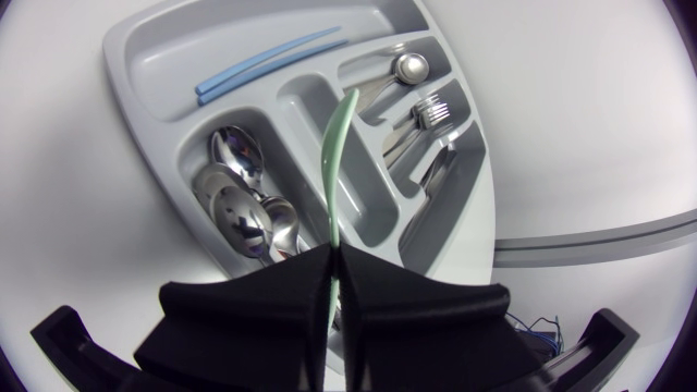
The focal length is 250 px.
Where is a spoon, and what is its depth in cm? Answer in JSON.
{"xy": [235, 151], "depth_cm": 13.5}
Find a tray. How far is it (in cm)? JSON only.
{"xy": [180, 41], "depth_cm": 12.7}
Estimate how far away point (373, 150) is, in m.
0.172
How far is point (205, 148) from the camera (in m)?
0.130
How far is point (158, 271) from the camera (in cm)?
11.2
